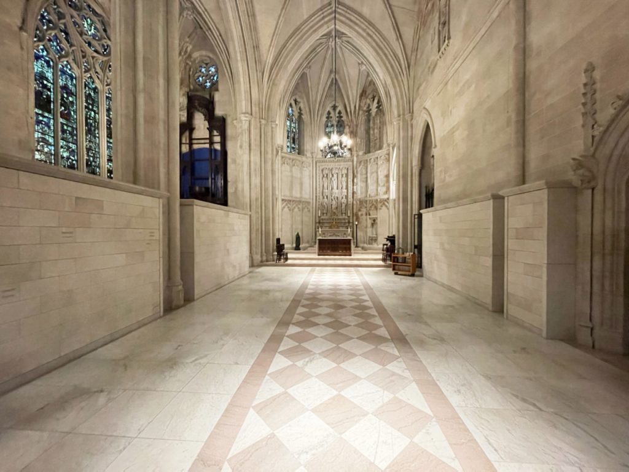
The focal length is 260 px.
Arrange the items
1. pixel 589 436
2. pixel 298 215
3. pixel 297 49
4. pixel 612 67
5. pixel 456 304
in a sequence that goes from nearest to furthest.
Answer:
pixel 589 436 → pixel 612 67 → pixel 456 304 → pixel 297 49 → pixel 298 215

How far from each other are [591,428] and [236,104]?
14076mm

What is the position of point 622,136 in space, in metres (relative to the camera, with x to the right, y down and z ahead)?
(3.73, -1.20, 3.13)

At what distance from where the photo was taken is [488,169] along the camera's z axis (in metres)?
5.71

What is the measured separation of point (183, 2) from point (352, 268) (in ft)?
42.1

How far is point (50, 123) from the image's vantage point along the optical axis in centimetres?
912

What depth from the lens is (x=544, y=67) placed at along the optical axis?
425 centimetres

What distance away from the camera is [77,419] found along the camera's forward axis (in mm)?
1945

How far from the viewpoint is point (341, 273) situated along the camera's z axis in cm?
913

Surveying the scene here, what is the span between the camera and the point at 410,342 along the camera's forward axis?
334 cm

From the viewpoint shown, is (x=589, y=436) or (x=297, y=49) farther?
(x=297, y=49)

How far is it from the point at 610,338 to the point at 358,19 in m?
14.2

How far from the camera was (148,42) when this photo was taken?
4.72m

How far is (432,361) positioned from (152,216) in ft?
14.8

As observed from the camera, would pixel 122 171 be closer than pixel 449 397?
No

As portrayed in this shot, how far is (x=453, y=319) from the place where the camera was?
4254 mm

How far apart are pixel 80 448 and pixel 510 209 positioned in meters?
5.66

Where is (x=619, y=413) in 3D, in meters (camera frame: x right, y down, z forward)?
(2.38, 1.38, 2.02)

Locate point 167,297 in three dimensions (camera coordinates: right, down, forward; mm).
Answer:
(-2764, 1160, 4859)

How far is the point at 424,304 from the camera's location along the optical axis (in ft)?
16.9

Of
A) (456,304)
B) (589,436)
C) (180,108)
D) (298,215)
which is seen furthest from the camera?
(298,215)

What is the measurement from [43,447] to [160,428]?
26.9 inches
